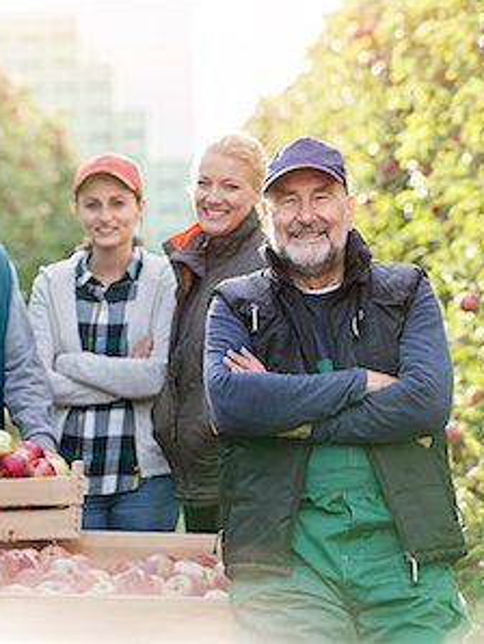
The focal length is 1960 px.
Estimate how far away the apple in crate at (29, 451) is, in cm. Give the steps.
Edge pixels: (18, 442), (42, 457)
Actual span ≈ 8.2 cm
Span in the image = sqrt((42 - 18)^2 + (457 - 442)^2) = 28 px
Distance from the camera = focal length * actual span / span in the image = 1960 * 8.2 / 28 = 574.0 cm
